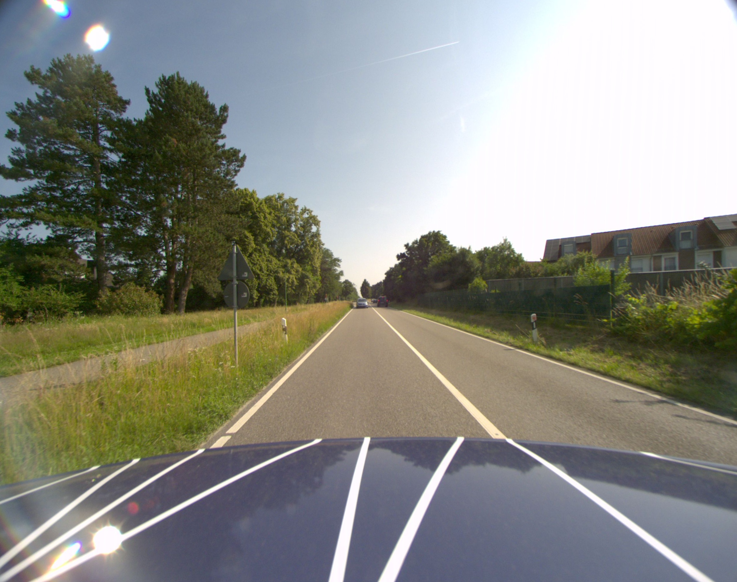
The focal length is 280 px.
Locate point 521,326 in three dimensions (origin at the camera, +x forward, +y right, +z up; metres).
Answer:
(12.45, 6.89, -1.62)

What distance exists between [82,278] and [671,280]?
45.3 meters

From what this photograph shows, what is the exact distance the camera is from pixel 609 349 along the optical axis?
7586 millimetres

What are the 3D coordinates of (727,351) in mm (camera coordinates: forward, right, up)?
(4669, 6091, -1021)

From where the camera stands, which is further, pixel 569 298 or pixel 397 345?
pixel 569 298

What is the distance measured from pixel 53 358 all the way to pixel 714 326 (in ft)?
52.1

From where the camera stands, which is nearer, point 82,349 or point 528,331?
point 82,349

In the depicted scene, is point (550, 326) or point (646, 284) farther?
point (646, 284)

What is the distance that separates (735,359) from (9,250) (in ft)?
96.0

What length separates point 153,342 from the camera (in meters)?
10.3

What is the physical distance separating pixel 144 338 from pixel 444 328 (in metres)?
13.8

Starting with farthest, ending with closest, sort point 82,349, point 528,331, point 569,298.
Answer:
point 528,331, point 569,298, point 82,349

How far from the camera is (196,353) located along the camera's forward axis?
4819mm

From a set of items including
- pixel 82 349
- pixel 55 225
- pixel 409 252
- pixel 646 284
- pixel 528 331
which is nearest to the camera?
pixel 82 349

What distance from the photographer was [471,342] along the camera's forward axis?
10206mm

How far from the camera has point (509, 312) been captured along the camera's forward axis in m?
14.3

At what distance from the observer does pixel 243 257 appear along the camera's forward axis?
1429 inches

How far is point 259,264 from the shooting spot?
38.0 meters

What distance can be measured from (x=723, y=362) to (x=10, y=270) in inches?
1130

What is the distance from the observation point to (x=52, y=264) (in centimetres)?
1620

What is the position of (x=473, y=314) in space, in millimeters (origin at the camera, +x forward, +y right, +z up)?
(18312, 6940, -1585)

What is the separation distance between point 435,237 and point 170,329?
47108mm

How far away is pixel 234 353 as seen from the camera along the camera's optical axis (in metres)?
5.69
